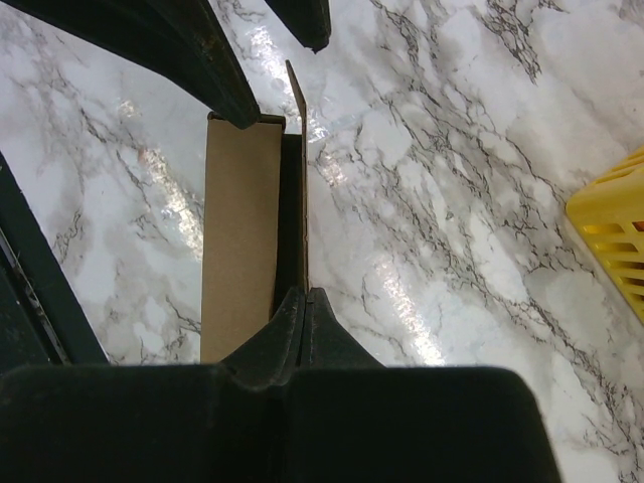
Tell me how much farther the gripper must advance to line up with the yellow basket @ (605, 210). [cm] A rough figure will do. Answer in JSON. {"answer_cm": 9}
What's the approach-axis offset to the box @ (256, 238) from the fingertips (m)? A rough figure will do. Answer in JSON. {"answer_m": 0.02}
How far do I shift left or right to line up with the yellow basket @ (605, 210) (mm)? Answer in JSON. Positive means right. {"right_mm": 178}
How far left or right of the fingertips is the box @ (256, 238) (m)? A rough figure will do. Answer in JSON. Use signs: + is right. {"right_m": -0.02}
